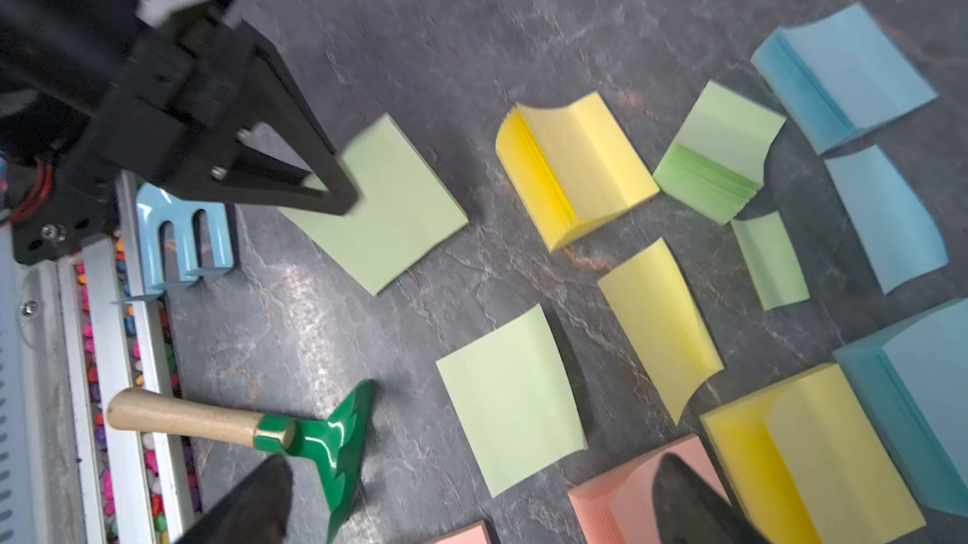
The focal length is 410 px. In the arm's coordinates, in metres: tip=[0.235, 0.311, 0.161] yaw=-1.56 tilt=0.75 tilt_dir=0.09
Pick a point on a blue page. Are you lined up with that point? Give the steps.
Blue page: at (899, 233)
Going straight down, the gripper lands at: (490, 418)
Error right in the picture ≈ 0.242 m
Error up in the picture ≈ 0.098 m
Picture right, in the arm's axes = (cos(yaw), sin(yaw)) = (cos(-1.56), sin(-1.56)) = (0.011, -1.000)
Picture up, in the arm's axes = (-sin(yaw), cos(yaw)) = (1.000, 0.011)
Move = error right × picture right + error up × picture up = 0.242 × (0.011, -1.000) + 0.098 × (1.000, 0.011) = (0.101, -0.241) m
Goal = tip + move = (0.235, 0.311) + (0.101, -0.241) = (0.336, 0.070) m
Length of the move = √(0.101² + (-0.241)²) = 0.261 m
Lined up (within 0.02 m)? 0.261 ≥ 0.02, so no
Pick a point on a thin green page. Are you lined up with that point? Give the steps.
Thin green page: at (406, 213)
Going straight down, the gripper lands at: (490, 418)
Error right in the picture ≈ -0.045 m
Error up in the picture ≈ 0.103 m
Picture right, in the arm's axes = (cos(yaw), sin(yaw)) = (cos(-1.56), sin(-1.56)) = (0.011, -1.000)
Picture up, in the arm's axes = (-sin(yaw), cos(yaw)) = (1.000, 0.011)
Move = error right × picture right + error up × picture up = -0.045 × (0.011, -1.000) + 0.103 × (1.000, 0.011) = (0.103, 0.046) m
Goal = tip + move = (0.235, 0.311) + (0.103, 0.046) = (0.338, 0.357) m
Length of the move = √(0.103² + 0.046²) = 0.113 m
Lined up (within 0.02 m)? 0.113 ≥ 0.02, so no
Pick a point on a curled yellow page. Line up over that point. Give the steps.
Curled yellow page: at (646, 292)
Going straight down, the gripper lands at: (490, 418)
Error right in the picture ≈ 0.094 m
Error up in the picture ≈ 0.068 m
Picture right, in the arm's axes = (cos(yaw), sin(yaw)) = (cos(-1.56), sin(-1.56)) = (0.011, -1.000)
Picture up, in the arm's axes = (-sin(yaw), cos(yaw)) = (1.000, 0.011)
Move = error right × picture right + error up × picture up = 0.094 × (0.011, -1.000) + 0.068 × (1.000, 0.011) = (0.069, -0.093) m
Goal = tip + move = (0.235, 0.311) + (0.069, -0.093) = (0.304, 0.218) m
Length of the move = √(0.069² + (-0.093)²) = 0.116 m
Already lined up (within 0.02 m)? 0.116 ≥ 0.02, so no
